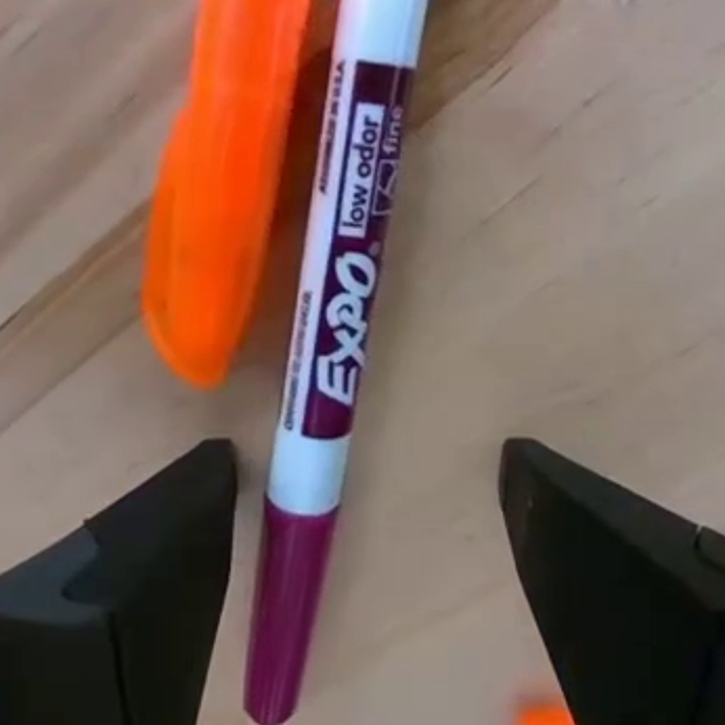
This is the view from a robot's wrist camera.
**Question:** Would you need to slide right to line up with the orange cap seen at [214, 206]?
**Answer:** no

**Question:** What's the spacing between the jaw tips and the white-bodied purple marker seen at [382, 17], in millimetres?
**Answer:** roughly 68 millimetres

